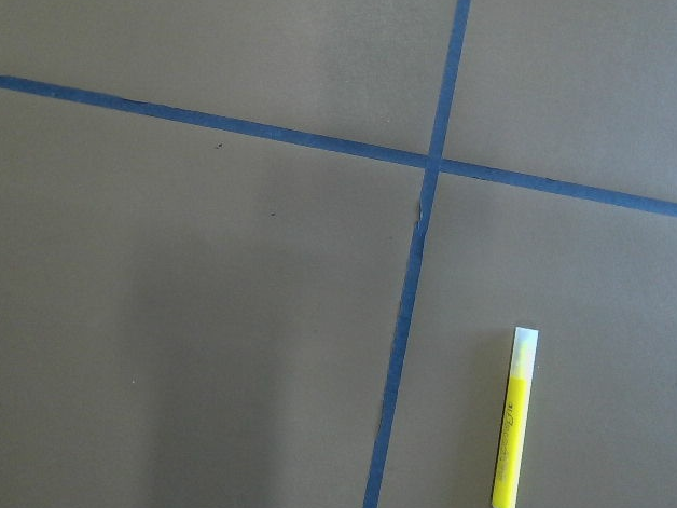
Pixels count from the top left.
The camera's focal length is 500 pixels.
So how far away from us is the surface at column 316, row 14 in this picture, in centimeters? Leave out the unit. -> 37.8
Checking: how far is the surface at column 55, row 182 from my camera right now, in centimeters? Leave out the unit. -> 36.8
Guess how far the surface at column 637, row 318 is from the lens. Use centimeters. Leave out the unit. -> 37.0
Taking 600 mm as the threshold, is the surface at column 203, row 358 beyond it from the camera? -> No
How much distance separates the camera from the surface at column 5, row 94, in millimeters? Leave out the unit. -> 371
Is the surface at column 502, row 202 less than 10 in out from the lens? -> No
